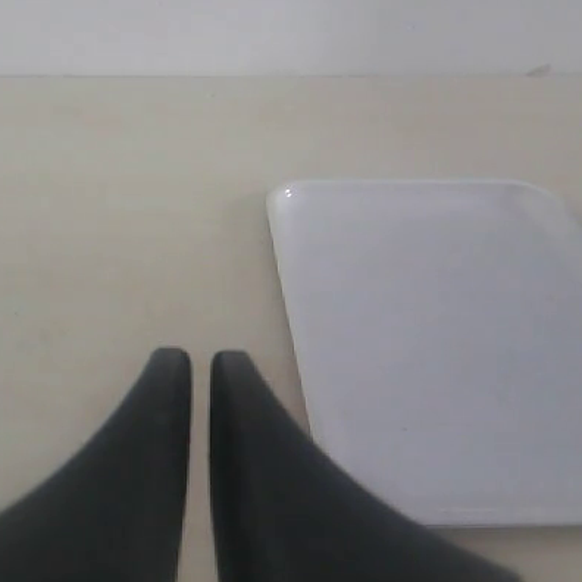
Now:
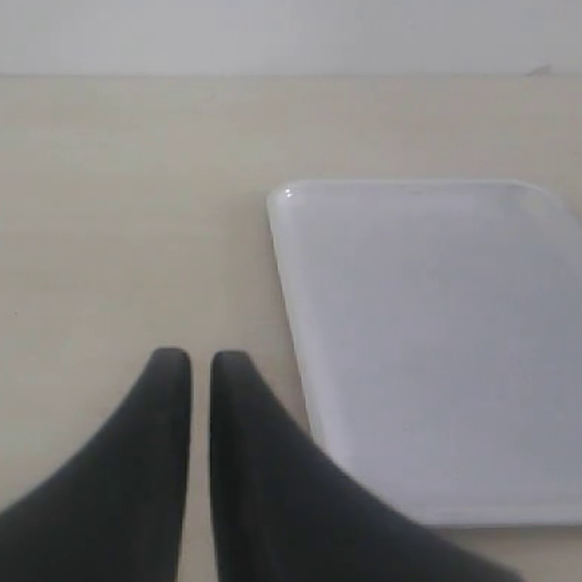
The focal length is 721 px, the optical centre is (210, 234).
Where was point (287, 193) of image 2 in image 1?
[286, 193]
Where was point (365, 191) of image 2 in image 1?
[364, 192]
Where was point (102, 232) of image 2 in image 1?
[101, 232]
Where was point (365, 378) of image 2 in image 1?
[364, 378]
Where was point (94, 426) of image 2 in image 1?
[93, 426]
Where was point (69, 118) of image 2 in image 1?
[69, 118]
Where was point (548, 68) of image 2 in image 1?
[549, 69]
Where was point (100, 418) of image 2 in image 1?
[99, 417]
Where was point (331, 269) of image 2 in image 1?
[330, 269]
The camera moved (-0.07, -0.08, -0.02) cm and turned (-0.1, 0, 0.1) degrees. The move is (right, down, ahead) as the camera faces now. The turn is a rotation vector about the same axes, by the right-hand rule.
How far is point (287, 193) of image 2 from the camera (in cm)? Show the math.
Same point in image 1: (286, 193)
Lens distortion: small
Corrected for the turn = (286, 193) rotated by (0.1, 0, -0.1) degrees = (286, 192)
Shift in x = 286 - 287 = -1 px, too small to triangulate
Depth by eye ≈ 49.3 cm
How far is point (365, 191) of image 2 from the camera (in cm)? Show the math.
Same point in image 1: (364, 192)
Lens distortion: small
Corrected for the turn = (364, 192) rotated by (0.1, 0, -0.1) degrees = (364, 190)
Shift in x = 364 - 365 = -1 px, too small to triangulate
Depth by eye ≈ 49.9 cm
